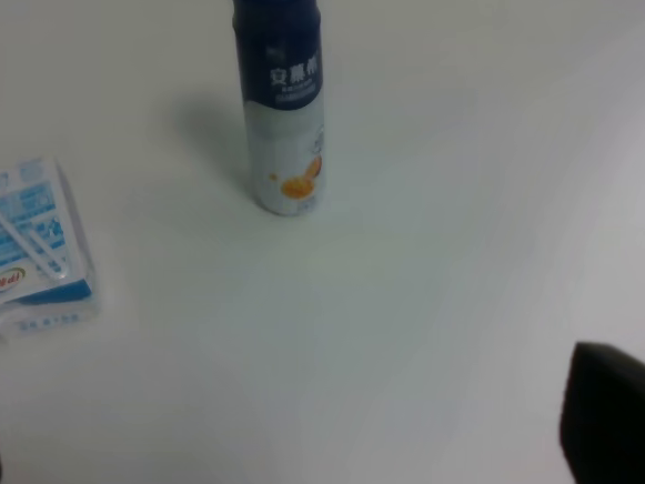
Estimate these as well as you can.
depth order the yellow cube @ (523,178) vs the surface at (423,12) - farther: no yellow cube visible
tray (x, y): no tray in this image
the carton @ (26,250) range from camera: 0.406 metres
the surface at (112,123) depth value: 0.517 metres
